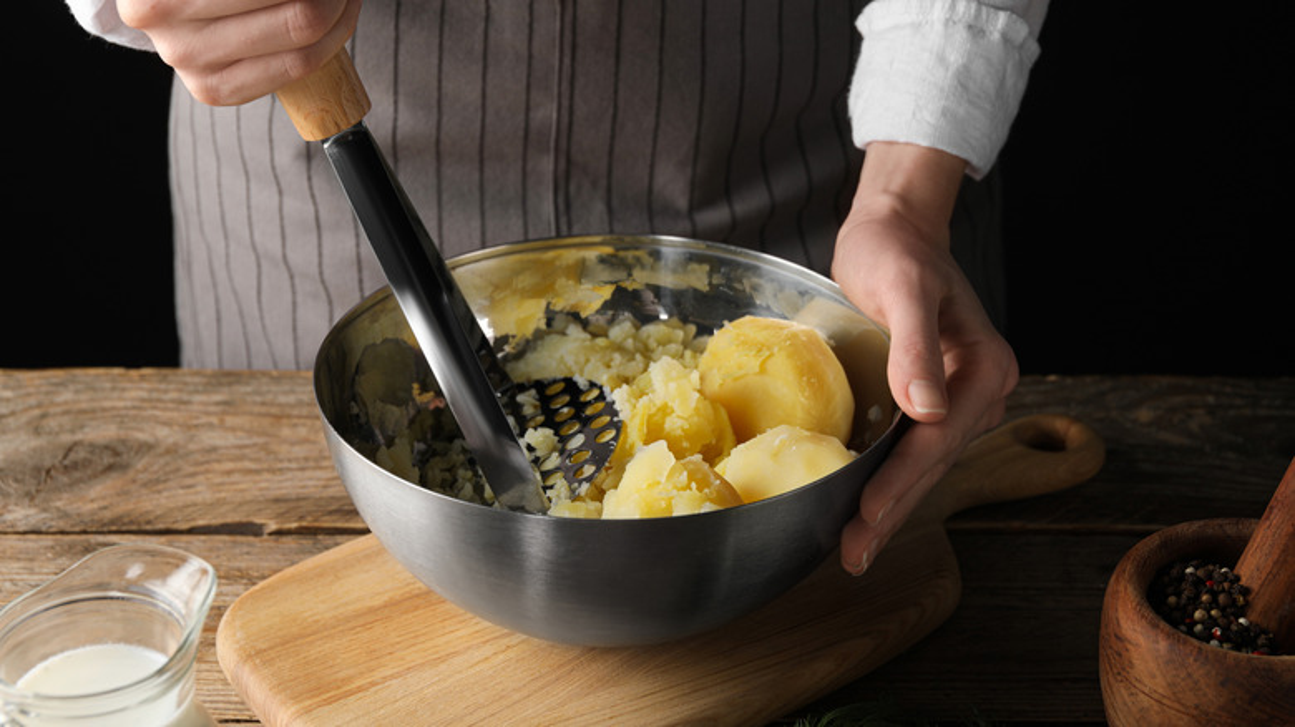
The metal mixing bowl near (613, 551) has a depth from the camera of 0.69m.
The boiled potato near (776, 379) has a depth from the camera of 0.79m.
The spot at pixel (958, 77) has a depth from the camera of 0.93m.
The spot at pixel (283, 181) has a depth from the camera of 1.03m.
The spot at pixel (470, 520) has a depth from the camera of 0.69m.
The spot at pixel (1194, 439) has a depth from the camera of 0.95m.
